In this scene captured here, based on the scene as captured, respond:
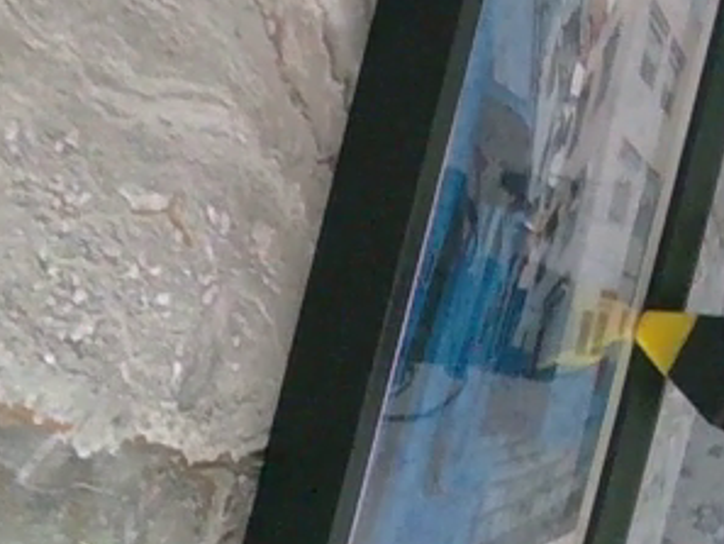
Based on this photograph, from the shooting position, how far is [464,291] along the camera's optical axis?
330 millimetres

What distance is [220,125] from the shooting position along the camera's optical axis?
8.38 inches

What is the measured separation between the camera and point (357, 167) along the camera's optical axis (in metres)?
0.26

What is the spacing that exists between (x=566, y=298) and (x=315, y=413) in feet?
0.65

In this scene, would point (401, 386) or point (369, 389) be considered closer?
point (369, 389)

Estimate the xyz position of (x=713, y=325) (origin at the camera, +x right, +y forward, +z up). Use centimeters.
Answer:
(17.8, 49.3, -2.7)

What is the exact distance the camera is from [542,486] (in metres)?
0.45

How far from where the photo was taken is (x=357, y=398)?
0.831 ft

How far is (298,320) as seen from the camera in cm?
26.0

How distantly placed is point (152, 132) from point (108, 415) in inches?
2.41

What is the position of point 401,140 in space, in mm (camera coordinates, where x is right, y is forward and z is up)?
(10, 250, 35)

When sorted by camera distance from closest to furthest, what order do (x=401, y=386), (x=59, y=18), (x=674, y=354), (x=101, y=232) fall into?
(x=59, y=18) → (x=101, y=232) → (x=401, y=386) → (x=674, y=354)

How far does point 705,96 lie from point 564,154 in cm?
18.9

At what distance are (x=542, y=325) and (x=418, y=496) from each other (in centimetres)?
10.2

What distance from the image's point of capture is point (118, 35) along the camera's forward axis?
181 millimetres

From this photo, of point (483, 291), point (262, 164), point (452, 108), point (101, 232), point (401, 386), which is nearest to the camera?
point (101, 232)

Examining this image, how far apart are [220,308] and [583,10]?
0.689ft

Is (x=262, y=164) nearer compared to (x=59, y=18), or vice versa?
(x=59, y=18)

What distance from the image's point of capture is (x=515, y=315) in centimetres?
37.6

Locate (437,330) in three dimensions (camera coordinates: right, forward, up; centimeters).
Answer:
(2.5, 31.8, -1.9)

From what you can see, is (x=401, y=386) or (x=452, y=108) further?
(x=401, y=386)

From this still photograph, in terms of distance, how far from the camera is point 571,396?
45.9 cm

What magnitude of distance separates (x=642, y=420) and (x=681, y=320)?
75 mm
